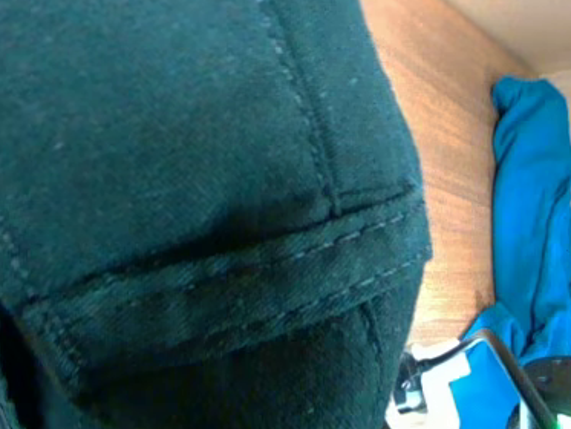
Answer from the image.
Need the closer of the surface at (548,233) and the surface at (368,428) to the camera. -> the surface at (368,428)
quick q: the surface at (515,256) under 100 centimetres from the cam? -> yes
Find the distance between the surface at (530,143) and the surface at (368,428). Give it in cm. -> 66.0 centimetres
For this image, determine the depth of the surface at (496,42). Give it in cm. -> 69.0 centimetres
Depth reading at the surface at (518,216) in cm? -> 61.3 centimetres
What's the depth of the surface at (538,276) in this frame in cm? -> 59.7 centimetres
